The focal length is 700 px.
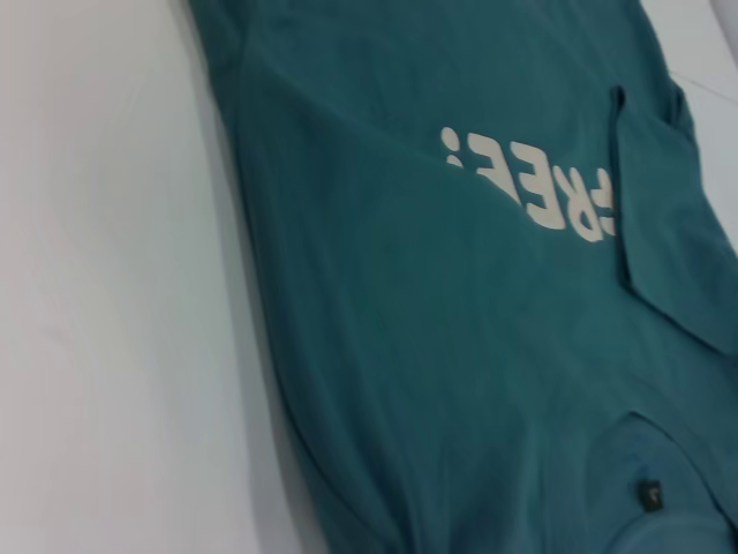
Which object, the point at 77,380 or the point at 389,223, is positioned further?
the point at 389,223

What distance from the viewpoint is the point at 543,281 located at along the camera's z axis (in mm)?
366

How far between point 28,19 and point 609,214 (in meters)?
0.356

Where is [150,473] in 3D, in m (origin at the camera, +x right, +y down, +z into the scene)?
(-0.060, 0.055, 0.203)

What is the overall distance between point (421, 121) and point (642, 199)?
0.216 meters

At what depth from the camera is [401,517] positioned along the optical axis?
0.241 m

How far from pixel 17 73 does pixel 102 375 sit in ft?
0.326

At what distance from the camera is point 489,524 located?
27.2cm

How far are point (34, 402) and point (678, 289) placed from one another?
0.418 m

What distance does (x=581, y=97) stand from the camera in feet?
1.629

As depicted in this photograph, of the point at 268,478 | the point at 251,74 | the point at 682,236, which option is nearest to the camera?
the point at 268,478

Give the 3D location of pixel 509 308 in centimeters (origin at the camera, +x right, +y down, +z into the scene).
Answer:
(7.0, 1.3, 33.4)

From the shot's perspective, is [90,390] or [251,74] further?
[251,74]

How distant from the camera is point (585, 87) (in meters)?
0.508

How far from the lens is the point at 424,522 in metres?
0.245

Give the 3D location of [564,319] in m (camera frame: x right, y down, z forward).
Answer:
(0.107, 0.020, 0.371)

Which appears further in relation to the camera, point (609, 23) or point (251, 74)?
point (609, 23)

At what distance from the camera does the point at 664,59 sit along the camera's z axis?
0.604m

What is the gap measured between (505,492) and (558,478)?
0.146ft

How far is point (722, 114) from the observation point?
72.3 centimetres

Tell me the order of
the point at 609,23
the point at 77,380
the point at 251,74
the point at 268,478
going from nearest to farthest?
1. the point at 77,380
2. the point at 268,478
3. the point at 251,74
4. the point at 609,23

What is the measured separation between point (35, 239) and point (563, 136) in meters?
0.346

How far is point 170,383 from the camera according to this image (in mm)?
217
